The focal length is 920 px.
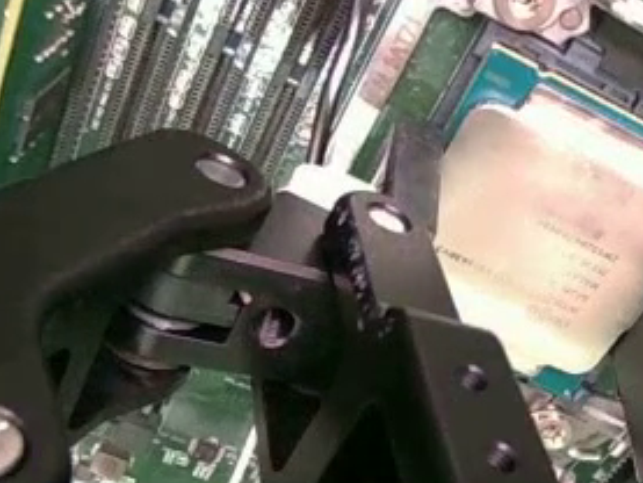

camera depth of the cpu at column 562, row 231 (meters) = 0.14
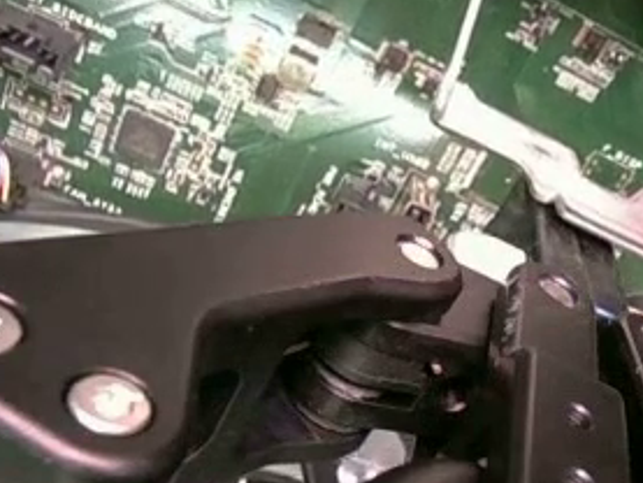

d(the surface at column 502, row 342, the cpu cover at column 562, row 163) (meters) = 0.06
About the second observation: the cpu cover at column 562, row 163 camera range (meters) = 0.16
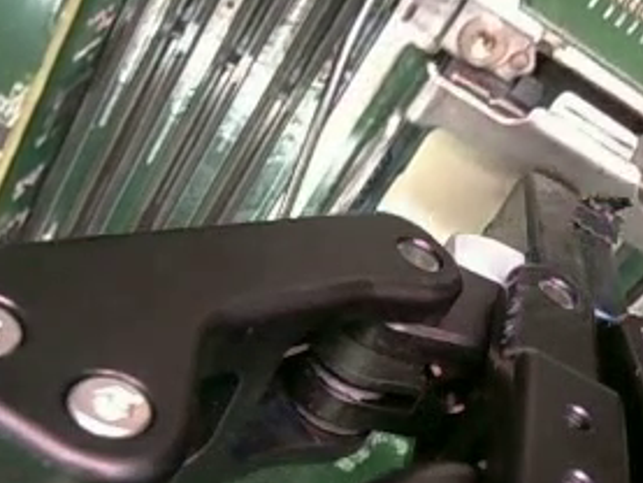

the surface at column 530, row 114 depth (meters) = 0.16
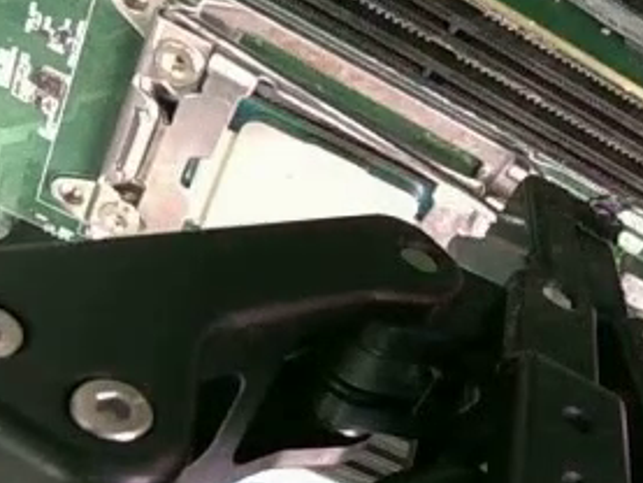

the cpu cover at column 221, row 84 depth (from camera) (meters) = 0.18
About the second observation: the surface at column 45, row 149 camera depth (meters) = 0.21
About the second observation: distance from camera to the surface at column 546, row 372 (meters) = 0.10
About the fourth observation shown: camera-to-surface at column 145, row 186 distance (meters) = 0.21
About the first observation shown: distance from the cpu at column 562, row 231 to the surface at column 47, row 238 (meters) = 0.08
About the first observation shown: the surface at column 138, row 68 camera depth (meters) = 0.15
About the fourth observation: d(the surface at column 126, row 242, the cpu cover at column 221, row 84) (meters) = 0.09
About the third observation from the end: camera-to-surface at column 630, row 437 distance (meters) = 0.11
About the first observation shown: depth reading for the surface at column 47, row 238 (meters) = 0.09
